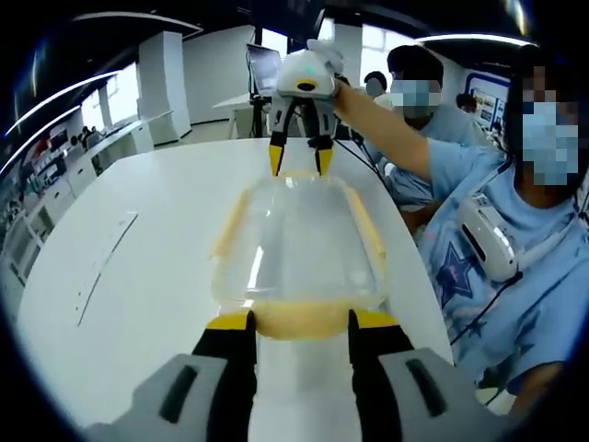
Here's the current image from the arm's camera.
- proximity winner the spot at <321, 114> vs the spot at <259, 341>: spot at <259, 341>
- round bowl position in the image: Not in this picture.
